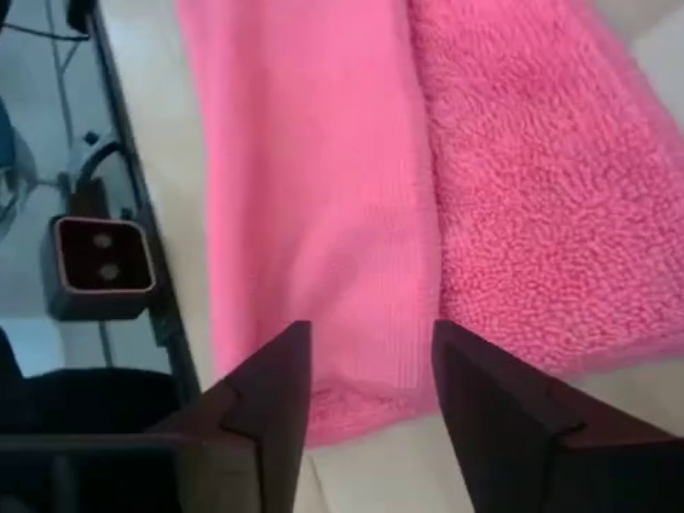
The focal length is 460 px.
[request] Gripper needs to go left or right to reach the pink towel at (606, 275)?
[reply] The pink towel at (606, 275) lies to the gripper's right.
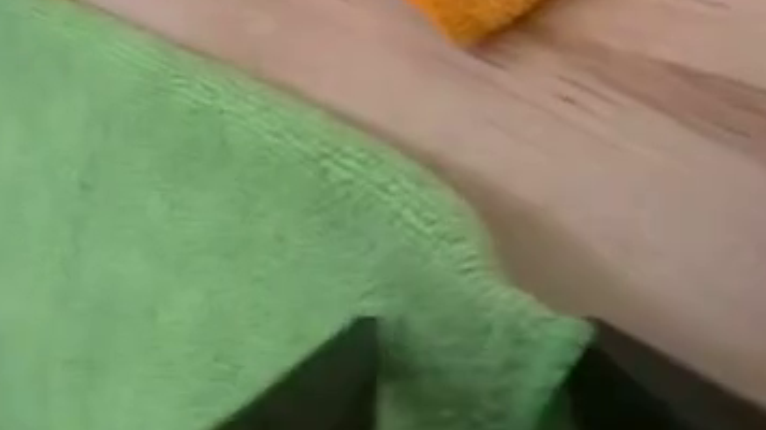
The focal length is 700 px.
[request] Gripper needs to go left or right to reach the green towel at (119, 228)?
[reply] The green towel at (119, 228) lies to the gripper's left.
